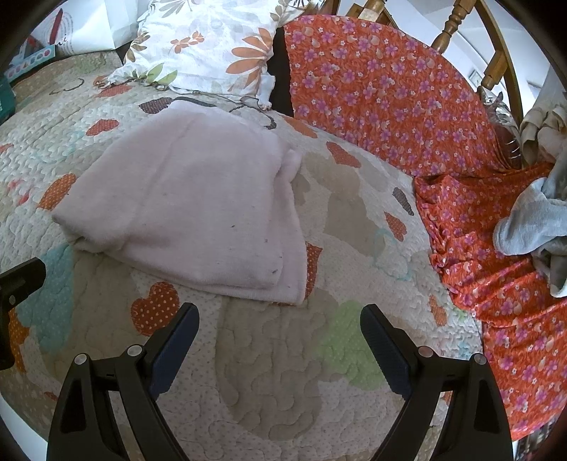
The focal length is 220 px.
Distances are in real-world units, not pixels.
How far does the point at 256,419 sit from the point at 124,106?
0.50 meters

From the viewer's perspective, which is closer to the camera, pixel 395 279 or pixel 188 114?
pixel 188 114

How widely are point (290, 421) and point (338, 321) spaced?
106mm

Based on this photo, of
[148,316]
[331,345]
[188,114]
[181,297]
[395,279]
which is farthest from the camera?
[395,279]

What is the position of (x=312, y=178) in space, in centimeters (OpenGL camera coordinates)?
(5.0, 10.3, -32.8)

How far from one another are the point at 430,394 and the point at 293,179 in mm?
300

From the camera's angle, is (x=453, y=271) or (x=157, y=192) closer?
(x=157, y=192)

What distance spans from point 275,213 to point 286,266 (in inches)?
2.33

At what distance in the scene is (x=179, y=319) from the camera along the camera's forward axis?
0.283 ft

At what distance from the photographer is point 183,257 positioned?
149 millimetres

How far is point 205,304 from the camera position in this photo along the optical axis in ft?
0.52

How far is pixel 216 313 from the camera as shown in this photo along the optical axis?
157 millimetres

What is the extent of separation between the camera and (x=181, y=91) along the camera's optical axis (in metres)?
0.35

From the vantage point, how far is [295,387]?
0.470 ft

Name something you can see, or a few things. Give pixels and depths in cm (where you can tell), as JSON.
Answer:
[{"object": "orange flowered cloth", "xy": [407, 106], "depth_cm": 40.3}, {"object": "grey cloth", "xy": [532, 220]}, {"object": "wooden headboard", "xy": [450, 28]}]

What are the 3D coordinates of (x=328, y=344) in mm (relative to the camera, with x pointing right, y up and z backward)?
(43, -89, -178)

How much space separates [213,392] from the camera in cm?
12.0

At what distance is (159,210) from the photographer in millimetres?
144
